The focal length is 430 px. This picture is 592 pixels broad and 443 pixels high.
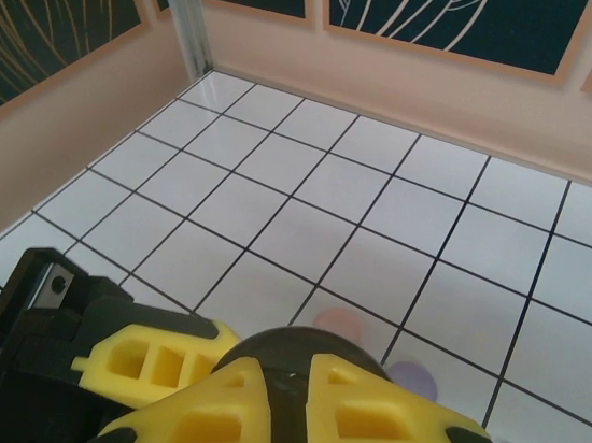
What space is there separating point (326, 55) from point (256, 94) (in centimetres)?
13.5

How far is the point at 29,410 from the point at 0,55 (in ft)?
1.93

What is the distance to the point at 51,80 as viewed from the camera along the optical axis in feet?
1.98

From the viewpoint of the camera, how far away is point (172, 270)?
50.2 cm

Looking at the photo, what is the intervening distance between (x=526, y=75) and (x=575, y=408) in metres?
0.38

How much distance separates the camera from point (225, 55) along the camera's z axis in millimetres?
799

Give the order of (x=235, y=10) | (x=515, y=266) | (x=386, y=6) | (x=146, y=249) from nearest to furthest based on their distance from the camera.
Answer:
(x=515, y=266), (x=146, y=249), (x=386, y=6), (x=235, y=10)

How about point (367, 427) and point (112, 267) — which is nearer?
point (367, 427)

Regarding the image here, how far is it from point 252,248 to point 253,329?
107 mm

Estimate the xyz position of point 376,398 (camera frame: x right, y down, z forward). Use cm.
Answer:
(1.4, 3.0, 7.2)

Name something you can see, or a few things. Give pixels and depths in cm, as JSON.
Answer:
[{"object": "round black case", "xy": [290, 343], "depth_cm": 10.3}, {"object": "metal post", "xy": [184, 18], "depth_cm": 75.0}]

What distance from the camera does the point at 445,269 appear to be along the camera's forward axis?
481 mm

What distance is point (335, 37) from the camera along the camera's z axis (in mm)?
645

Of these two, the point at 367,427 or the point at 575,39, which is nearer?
the point at 367,427

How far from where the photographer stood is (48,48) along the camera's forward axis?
58.5 centimetres

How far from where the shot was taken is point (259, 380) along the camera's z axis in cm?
7.9

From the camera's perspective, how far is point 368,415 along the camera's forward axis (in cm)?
7.1

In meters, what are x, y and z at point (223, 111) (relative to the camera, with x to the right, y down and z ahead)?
(-0.121, -0.183, 0.702)
